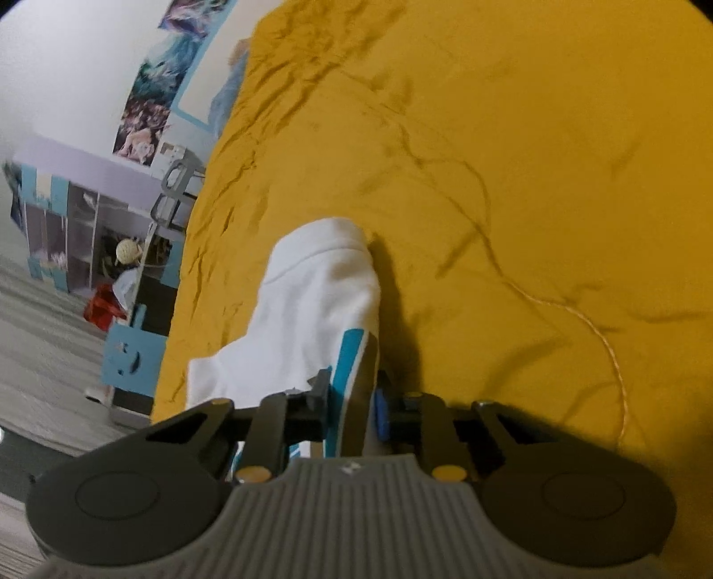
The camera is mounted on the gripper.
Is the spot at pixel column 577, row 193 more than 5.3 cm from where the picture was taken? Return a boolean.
true

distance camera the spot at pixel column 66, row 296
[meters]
2.035 m

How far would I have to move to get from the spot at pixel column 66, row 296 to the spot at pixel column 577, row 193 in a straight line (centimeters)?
315.5 cm

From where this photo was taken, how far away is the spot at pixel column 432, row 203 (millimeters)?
164 mm

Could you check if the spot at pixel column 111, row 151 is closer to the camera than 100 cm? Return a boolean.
false

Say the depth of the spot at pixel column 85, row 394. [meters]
1.808 m

